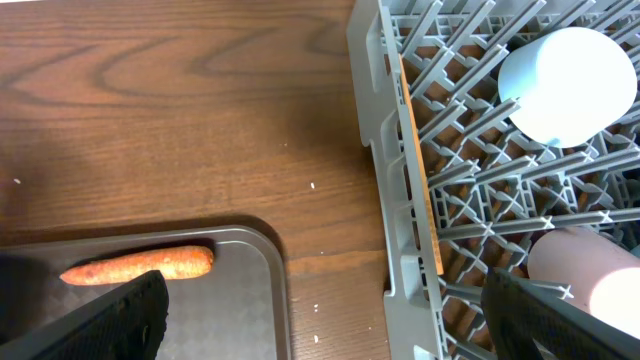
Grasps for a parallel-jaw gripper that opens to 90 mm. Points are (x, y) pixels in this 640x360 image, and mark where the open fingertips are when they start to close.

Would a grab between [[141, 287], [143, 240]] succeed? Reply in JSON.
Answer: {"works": true}

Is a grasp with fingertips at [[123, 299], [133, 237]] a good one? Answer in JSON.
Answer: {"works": true}

